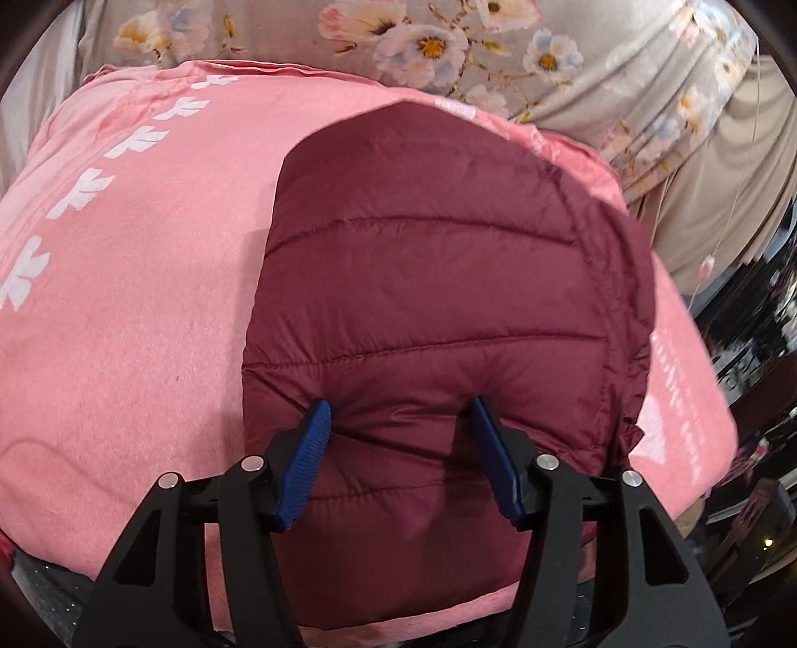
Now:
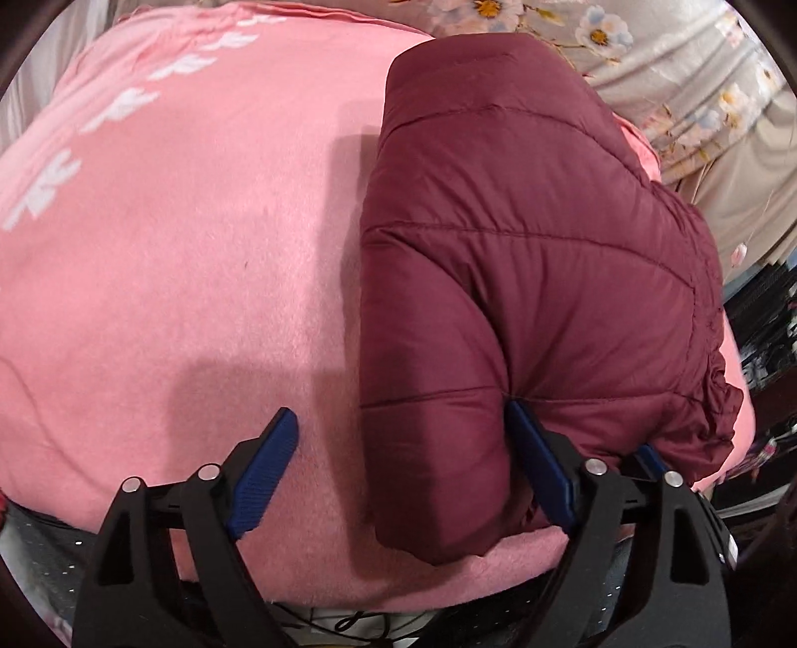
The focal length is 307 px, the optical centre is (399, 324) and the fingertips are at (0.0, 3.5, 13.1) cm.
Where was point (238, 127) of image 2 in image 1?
[174, 228]
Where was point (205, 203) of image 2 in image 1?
[146, 316]
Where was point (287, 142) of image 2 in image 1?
[213, 245]
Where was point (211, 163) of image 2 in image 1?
[151, 271]
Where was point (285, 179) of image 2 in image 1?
[208, 289]
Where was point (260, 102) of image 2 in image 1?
[196, 194]
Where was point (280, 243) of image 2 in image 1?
[202, 357]
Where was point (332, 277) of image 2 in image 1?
[240, 391]
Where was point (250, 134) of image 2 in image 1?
[183, 236]
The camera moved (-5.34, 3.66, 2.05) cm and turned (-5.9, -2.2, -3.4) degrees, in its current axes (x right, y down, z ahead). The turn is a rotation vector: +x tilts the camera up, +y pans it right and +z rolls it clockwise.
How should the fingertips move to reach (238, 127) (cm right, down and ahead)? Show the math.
In image 1: (174, 228)
Lens distortion: too large to triangulate
Depth by eye ≈ 17.3 cm
Right of the camera ≈ -12.2 cm
Down from the camera ≈ -14.9 cm
From the fingertips = (right, down, depth) - fingertips = (-12.2, -14.9, 17.3) - (0.0, 3.5, 13.1) = (-12.2, -18.4, 4.2) cm
Would the fingertips close on that exact spot? no
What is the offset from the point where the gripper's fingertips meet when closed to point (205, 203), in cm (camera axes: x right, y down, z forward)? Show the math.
In image 1: (146, 316)
Lens distortion: too large to triangulate
Depth by eye ≈ 13.6 cm
Right of the camera ≈ -10.8 cm
Down from the camera ≈ -6.8 cm
From the fingertips = (right, down, depth) - fingertips = (-10.8, -6.8, 13.6) - (0.0, 3.5, 13.1) = (-10.8, -10.3, 0.5) cm
Would the fingertips close on that exact spot? no
